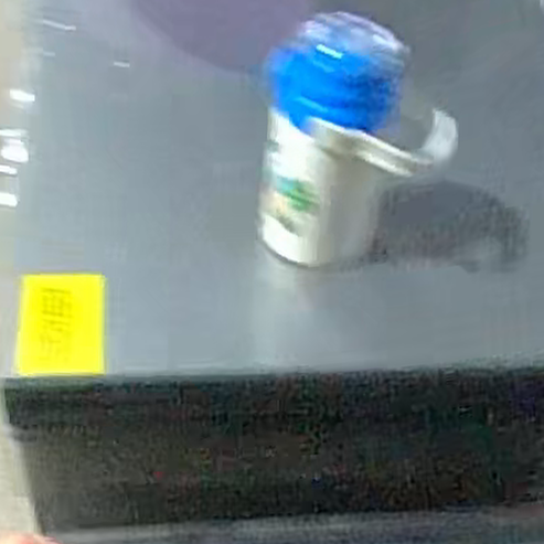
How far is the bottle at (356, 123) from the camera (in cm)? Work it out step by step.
Endpoints: (345, 13), (345, 264)
Real size ≈ 18.6 cm
Size in the image = 264 - 13 = 251 px
Focal length ≈ 860 px
Distance from the camera = focal length * real size / size in the image = 860 * 18.6 / 251 = 63.7 cm
